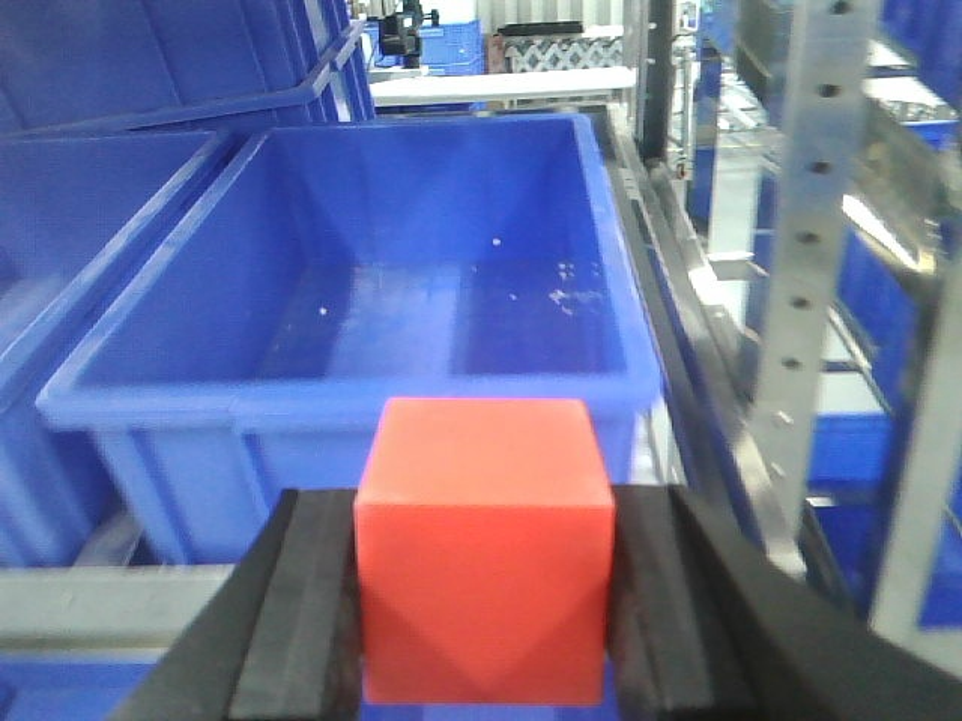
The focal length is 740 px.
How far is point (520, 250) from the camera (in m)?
0.835
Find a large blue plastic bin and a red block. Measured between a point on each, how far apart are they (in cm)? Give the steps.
Large blue plastic bin: pixel (242, 66), depth ≈ 76.8 cm
Red block: pixel (486, 506), depth ≈ 9.4 cm
Difference across the image ≈ 38.1 cm
Depth difference = 76.8 − 9.4 = 67.4 cm
Straight-line distance = √(difference across the image² + depth difference²) = √(38.1² + 67.4²) = 77.4 cm
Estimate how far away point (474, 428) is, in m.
0.111
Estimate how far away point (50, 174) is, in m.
0.779
